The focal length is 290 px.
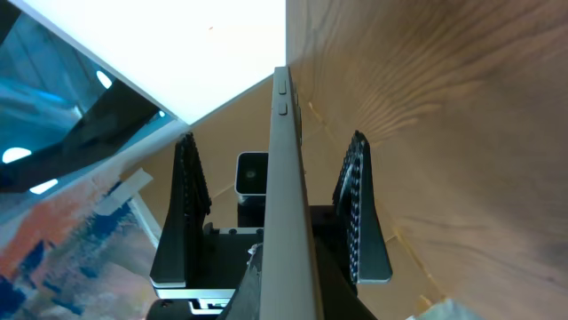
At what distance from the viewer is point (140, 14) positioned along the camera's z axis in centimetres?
45.9

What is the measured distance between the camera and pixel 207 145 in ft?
2.850

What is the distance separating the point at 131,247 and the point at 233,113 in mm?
488

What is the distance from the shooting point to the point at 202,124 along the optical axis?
2.879 ft

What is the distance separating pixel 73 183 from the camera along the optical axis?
33.10 inches

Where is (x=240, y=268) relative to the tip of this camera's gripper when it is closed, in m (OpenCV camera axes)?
(-0.026, 0.035, 0.087)

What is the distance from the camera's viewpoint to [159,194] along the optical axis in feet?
2.753

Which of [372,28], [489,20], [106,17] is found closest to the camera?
[489,20]

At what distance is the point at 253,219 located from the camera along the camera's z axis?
0.232 meters

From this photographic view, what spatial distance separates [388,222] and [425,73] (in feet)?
1.952

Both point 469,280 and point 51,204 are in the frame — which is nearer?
point 469,280

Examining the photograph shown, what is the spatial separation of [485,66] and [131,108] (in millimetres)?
822

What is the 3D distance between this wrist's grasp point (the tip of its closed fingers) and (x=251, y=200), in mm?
136

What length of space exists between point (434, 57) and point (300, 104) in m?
0.590

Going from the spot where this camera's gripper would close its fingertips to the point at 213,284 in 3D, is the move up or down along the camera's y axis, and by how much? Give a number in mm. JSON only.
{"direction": "down", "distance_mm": 33}

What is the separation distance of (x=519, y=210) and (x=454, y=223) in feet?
0.555

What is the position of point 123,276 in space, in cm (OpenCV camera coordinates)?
(-44.6, 33.4, 80.9)

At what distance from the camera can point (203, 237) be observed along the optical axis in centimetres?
19.3

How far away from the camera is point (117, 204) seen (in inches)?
32.85

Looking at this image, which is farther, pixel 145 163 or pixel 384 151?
pixel 145 163

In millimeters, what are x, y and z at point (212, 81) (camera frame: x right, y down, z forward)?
(-179, -201, 750)

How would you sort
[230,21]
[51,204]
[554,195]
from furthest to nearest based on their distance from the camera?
[51,204] > [230,21] > [554,195]

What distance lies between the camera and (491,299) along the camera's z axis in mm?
530

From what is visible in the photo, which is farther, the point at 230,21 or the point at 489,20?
the point at 230,21

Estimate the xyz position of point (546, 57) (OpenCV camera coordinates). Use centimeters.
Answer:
(19.5, -7.5, 21.0)

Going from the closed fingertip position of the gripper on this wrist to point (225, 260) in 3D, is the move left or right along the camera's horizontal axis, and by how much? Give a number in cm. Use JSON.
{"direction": "left", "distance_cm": 3.5}

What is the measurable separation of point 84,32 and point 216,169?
48.1 centimetres
